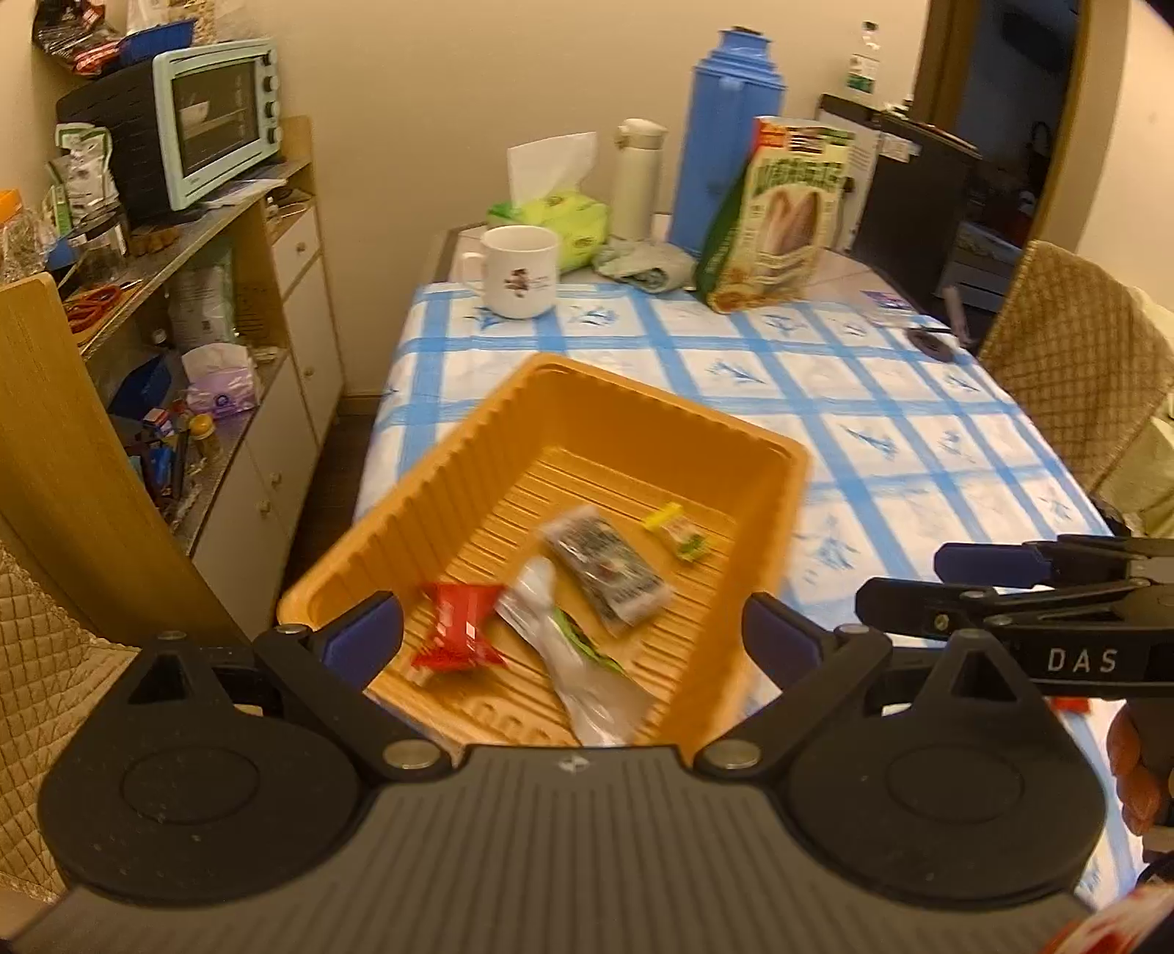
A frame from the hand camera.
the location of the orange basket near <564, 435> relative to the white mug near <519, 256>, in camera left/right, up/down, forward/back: 4.6 cm right, 18.2 cm down and 9.4 cm back
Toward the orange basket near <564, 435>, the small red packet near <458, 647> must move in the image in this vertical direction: up.
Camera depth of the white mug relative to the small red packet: farther.
